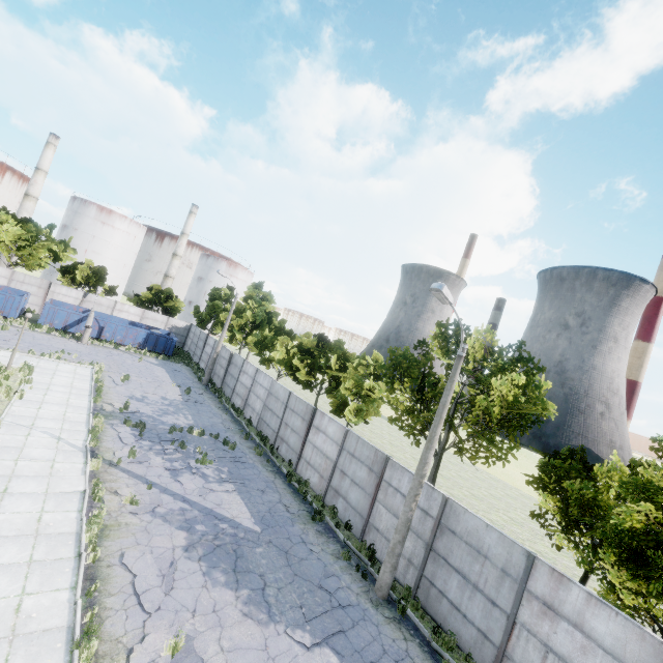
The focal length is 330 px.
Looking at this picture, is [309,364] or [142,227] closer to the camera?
[309,364]

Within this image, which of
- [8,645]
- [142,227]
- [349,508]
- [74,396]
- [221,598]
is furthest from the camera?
[142,227]

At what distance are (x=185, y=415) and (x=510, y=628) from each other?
18884 millimetres

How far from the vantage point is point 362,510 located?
47.1 ft

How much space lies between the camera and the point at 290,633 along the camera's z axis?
860 cm

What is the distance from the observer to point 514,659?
9039mm

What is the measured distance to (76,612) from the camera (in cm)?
723

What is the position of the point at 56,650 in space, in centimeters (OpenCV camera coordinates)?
(-542, 628, 653)

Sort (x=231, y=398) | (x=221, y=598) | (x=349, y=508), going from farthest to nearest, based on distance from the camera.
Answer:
(x=231, y=398)
(x=349, y=508)
(x=221, y=598)

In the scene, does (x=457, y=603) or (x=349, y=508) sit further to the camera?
(x=349, y=508)

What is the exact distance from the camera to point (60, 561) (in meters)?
8.39

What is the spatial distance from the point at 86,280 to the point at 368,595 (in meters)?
42.0

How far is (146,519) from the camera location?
1091 cm

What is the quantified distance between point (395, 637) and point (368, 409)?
14.9 meters

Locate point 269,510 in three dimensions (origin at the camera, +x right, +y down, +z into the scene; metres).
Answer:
(-2.60, 7.53, 13.96)

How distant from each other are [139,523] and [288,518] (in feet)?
18.6

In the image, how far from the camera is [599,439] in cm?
6831

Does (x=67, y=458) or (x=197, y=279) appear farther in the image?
(x=197, y=279)

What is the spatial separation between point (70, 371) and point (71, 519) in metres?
15.7

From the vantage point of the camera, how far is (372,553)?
12.8 meters

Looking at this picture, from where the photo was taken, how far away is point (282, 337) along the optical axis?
97.3 feet

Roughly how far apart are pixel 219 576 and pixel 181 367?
27699 mm

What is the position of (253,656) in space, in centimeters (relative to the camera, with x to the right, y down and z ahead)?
(-183, 758, 774)
